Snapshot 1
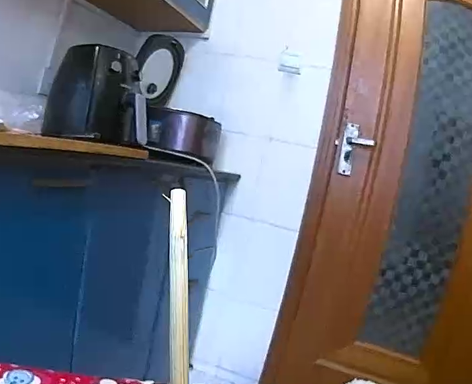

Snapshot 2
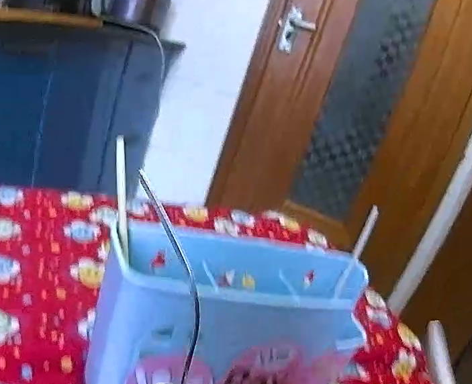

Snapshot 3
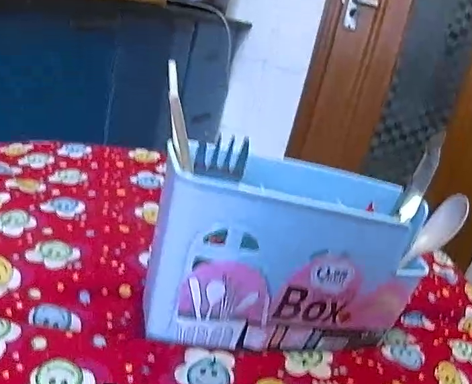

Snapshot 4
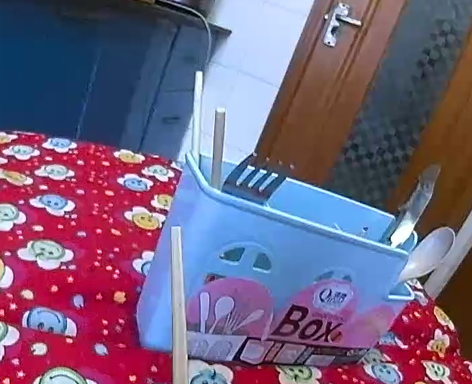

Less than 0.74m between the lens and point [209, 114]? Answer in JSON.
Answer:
{"answer": false}
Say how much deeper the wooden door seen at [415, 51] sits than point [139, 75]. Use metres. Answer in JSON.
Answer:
{"answer_m": 0.26}
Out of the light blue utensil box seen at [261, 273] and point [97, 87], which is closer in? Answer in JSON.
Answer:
{"answer": "light blue utensil box seen at [261, 273]"}
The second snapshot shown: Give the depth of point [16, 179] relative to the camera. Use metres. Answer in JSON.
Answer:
{"answer_m": 0.85}
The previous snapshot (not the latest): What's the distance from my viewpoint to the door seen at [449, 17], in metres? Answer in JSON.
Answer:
{"answer_m": 1.26}
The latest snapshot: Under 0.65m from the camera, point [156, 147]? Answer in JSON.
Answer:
{"answer": false}
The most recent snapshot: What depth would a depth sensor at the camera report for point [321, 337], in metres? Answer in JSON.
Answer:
{"answer_m": 0.27}
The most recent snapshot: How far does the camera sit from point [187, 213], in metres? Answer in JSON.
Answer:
{"answer_m": 0.22}
